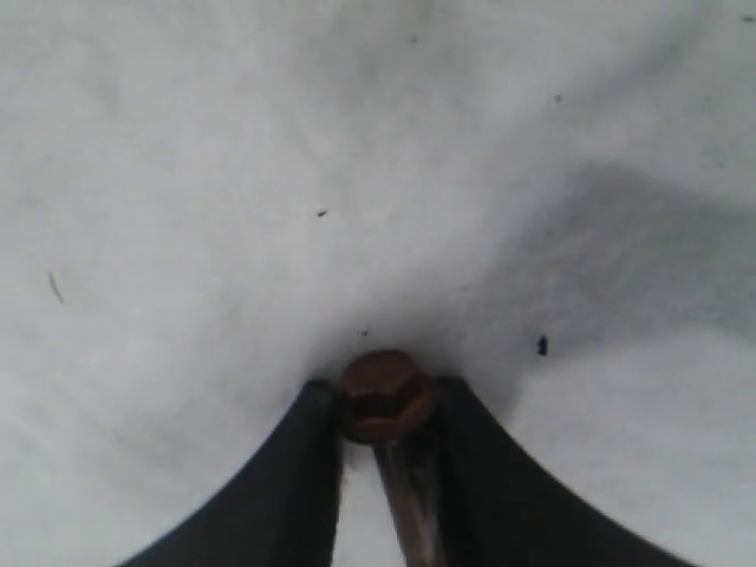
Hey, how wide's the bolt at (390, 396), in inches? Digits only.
0.7
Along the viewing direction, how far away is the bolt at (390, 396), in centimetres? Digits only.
10.7
